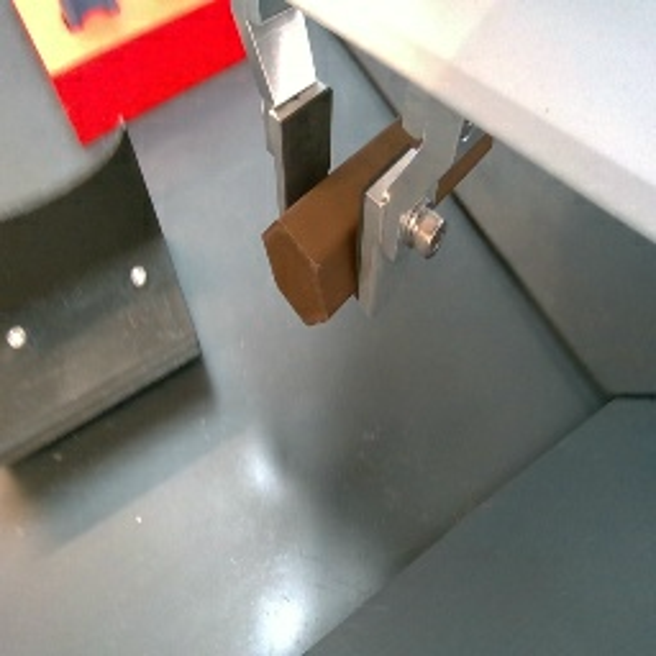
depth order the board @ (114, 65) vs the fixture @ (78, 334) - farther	the board
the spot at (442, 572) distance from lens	7.3 inches
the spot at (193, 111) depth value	13.7 inches
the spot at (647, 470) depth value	7.3 inches
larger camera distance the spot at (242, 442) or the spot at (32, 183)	the spot at (32, 183)
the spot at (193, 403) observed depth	9.4 inches
